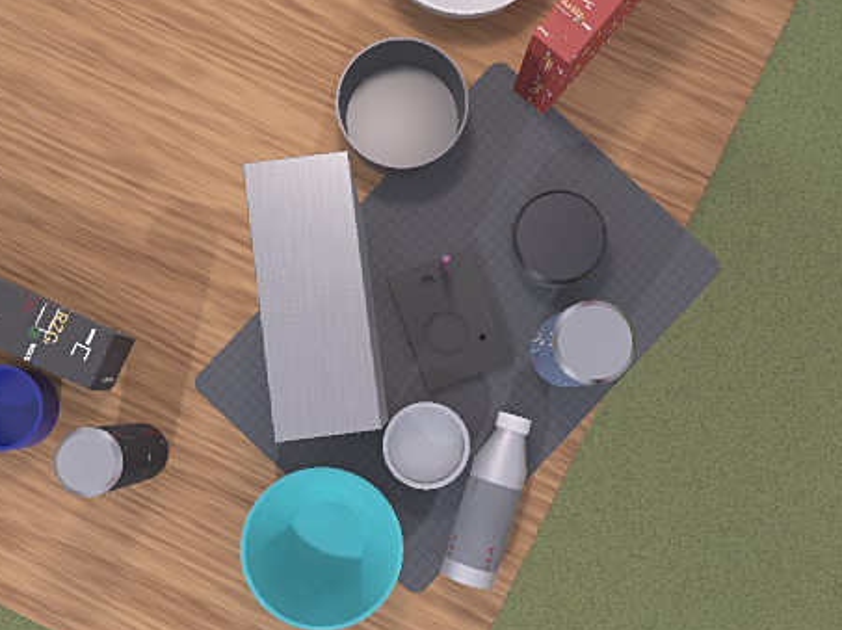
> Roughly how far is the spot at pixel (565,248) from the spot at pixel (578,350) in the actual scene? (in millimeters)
130
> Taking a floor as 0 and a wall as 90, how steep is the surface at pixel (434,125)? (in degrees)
0
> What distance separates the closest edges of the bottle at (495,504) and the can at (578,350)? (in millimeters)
40
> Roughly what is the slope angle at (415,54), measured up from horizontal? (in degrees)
84
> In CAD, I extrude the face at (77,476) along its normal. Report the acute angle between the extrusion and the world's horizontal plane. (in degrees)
89
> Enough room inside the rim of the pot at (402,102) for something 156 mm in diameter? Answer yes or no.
no
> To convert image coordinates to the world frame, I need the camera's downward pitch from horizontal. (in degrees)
84
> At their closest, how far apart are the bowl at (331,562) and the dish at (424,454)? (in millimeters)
26
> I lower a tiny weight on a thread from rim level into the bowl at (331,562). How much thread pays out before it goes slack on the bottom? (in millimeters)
47
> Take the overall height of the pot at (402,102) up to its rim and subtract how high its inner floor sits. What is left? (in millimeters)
46
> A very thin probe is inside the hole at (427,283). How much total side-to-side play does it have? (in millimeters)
15
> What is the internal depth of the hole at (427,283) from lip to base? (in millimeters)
6
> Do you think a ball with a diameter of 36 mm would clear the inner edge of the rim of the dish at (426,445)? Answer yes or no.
yes
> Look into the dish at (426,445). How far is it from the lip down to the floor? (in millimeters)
27
